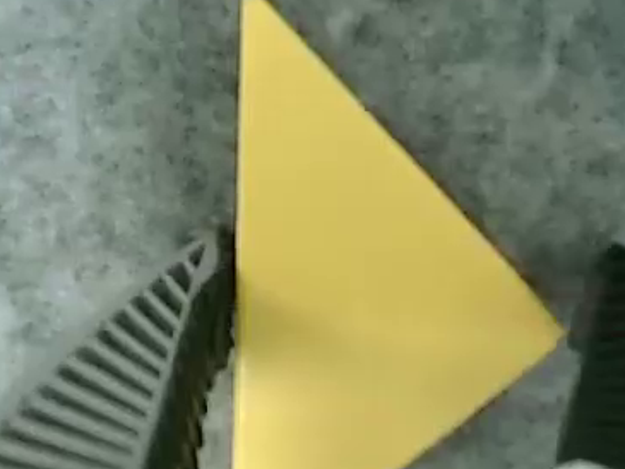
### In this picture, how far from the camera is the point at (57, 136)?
Maybe 11.5 cm.

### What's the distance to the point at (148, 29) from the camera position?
I'd say 10.9 cm.

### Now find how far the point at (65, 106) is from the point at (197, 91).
Approximately 2.0 cm.

